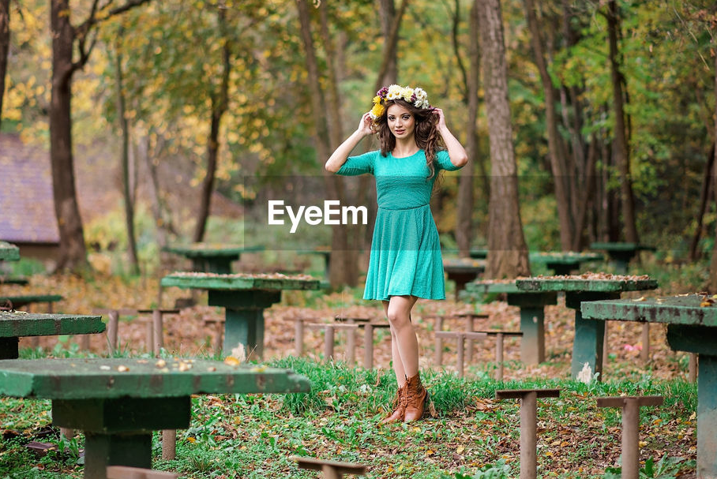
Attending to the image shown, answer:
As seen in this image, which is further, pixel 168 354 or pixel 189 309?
pixel 189 309

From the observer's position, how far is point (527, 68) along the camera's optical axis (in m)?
26.3

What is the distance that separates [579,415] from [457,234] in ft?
44.7

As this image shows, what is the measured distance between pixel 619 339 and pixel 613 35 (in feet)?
22.0

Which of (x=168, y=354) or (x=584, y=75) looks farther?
(x=584, y=75)

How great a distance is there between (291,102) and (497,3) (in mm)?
12967

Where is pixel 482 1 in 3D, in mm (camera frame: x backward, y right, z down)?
(-13394, 1689, -3260)

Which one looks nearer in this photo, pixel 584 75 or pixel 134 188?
pixel 584 75

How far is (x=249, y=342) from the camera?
985cm

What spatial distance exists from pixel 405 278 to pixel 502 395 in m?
1.73

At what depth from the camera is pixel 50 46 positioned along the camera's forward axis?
28.4m

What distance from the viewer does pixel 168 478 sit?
3.88m

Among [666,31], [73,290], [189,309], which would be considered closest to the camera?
[666,31]

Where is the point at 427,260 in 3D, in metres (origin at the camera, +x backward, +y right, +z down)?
(-6.72, 0.47, 0.14)

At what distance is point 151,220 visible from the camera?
3782 centimetres

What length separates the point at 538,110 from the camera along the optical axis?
93.6ft

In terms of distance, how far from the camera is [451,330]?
13399mm

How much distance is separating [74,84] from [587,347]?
24348 millimetres

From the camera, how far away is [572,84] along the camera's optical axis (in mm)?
21149

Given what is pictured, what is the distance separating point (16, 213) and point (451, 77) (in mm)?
13376

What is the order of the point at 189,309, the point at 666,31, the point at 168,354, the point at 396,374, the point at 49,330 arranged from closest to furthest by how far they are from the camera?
the point at 49,330, the point at 396,374, the point at 168,354, the point at 666,31, the point at 189,309

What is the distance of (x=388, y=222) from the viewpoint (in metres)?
6.81

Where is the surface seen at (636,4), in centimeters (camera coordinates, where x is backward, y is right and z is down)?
(-1578, 451, -381)
